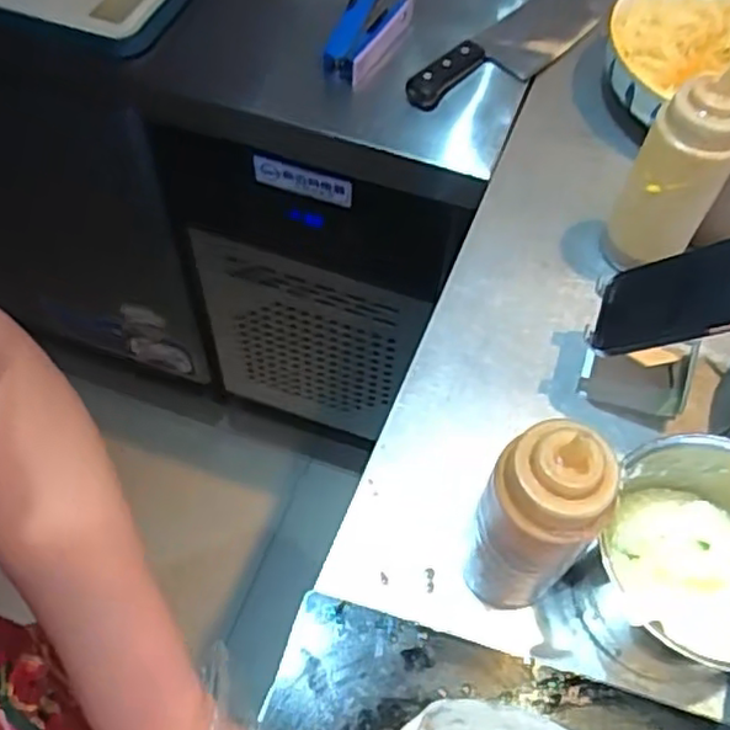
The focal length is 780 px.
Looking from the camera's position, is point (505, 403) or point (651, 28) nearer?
point (505, 403)

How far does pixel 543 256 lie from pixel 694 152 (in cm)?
15.0

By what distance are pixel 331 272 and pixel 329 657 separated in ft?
1.816

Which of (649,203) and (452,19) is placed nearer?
(649,203)

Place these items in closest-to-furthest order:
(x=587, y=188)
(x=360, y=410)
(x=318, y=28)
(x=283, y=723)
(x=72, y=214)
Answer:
(x=283, y=723), (x=587, y=188), (x=318, y=28), (x=72, y=214), (x=360, y=410)

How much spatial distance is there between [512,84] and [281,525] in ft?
2.657

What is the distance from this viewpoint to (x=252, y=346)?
1161mm

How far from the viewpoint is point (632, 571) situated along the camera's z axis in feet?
1.681

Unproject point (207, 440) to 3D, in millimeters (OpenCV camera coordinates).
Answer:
(-303, 146, 1482)

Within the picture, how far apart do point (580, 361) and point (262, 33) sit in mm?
484

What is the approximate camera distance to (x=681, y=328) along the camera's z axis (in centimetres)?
50.8

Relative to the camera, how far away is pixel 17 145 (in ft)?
3.115

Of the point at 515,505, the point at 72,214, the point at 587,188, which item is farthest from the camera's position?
the point at 72,214

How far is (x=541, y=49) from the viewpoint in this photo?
2.709 ft

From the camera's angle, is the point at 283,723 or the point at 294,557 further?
the point at 294,557

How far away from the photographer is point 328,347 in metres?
1.088

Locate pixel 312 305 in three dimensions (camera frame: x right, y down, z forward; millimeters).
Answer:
(-70, -76, 1020)

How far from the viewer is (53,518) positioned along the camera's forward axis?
371 millimetres

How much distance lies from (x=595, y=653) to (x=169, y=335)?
0.873m

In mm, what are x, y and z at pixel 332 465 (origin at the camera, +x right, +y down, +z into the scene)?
(-60, 188, 1427)

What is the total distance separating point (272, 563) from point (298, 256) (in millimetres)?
564

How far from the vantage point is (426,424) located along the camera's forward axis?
0.602 metres

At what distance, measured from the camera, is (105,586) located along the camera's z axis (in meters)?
0.364
